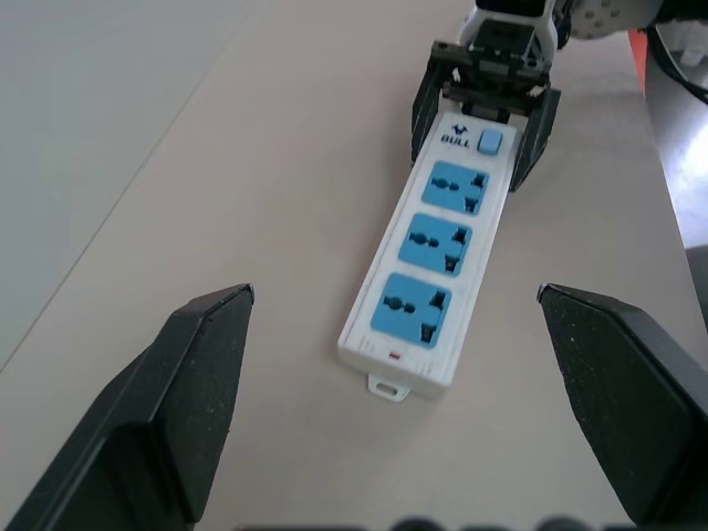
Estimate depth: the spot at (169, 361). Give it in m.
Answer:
Depth: 0.066 meters.
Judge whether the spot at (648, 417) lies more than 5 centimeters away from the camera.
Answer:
Yes
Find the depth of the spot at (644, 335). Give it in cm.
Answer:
Approximately 7.1 centimeters.
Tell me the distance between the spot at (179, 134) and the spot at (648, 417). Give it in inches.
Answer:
That's roughly 15.0 inches.
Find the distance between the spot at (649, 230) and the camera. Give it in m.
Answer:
I'd say 0.272 meters.
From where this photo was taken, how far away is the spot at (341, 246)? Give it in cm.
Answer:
28.3 centimeters.
